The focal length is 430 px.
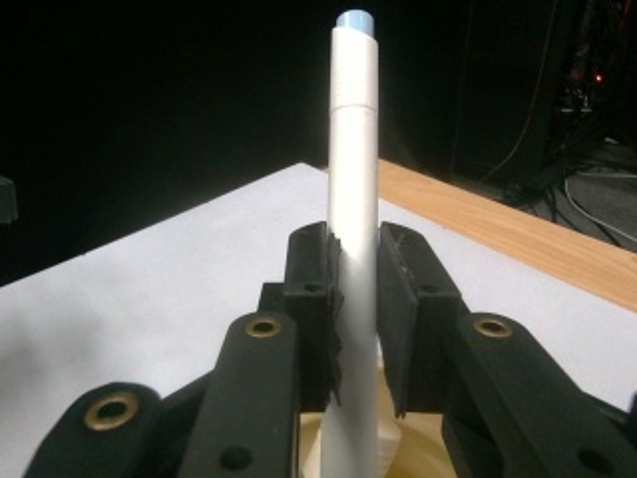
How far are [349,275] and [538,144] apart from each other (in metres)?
1.495

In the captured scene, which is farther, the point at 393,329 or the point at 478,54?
the point at 478,54

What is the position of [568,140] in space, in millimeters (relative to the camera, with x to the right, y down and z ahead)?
(882, -348, 1537)

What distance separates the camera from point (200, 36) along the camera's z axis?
720 millimetres

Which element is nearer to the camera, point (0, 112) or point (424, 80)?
point (0, 112)

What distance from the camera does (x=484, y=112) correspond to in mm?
1343

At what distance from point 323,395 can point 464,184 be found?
5.087ft

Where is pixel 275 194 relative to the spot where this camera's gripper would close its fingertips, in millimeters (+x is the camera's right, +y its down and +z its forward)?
(-51, -53, 336)

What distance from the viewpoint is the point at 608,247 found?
364mm

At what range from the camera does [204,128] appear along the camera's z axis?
77.5 cm

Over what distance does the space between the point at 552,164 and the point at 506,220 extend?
1329mm

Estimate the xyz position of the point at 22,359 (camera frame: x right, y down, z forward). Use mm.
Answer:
(-198, 81, 285)

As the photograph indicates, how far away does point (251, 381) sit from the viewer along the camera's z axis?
0.192ft

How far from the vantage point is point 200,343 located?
284mm

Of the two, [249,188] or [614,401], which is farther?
[249,188]

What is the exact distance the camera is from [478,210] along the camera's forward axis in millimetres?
427

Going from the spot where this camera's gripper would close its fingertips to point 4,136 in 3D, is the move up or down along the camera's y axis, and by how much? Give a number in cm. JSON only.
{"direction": "up", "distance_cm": 14.2}

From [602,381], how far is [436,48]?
1.307m

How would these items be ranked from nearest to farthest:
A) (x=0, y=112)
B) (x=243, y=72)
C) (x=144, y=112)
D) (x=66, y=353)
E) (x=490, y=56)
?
1. (x=66, y=353)
2. (x=0, y=112)
3. (x=144, y=112)
4. (x=243, y=72)
5. (x=490, y=56)

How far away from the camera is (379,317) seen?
0.306ft

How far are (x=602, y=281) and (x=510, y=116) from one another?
1098mm

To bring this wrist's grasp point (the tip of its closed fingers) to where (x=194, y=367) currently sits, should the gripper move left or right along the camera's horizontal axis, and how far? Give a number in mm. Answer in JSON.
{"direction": "left", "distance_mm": 84}

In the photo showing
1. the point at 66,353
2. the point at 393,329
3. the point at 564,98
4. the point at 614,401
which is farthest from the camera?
the point at 564,98

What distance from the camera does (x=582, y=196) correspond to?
62.62 inches

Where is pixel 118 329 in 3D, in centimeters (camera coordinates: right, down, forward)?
(-14.1, 6.4, 30.1)

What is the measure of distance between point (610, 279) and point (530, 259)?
0.056m

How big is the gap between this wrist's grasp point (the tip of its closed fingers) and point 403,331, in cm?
3.7
